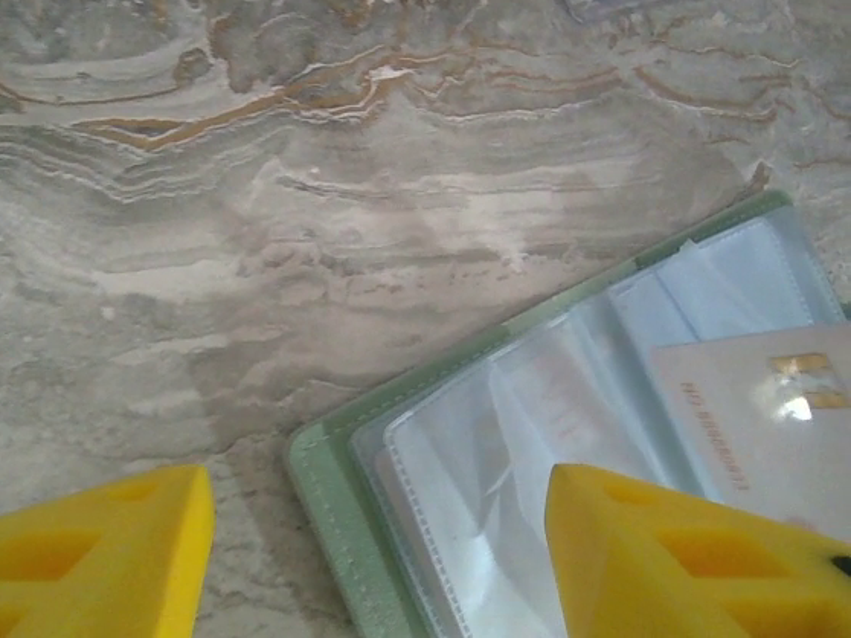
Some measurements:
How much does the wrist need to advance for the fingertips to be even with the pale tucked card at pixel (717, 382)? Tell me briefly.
Roughly 0.048 metres ahead of the tips.
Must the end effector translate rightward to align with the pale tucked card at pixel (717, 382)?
Yes.
